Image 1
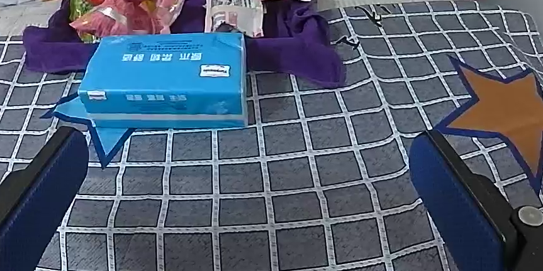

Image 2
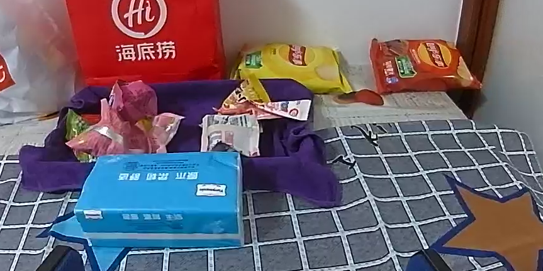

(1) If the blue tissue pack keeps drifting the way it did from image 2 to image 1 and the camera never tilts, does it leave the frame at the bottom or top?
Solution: Top.
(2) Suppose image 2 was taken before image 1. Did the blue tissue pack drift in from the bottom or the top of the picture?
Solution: The bottom.
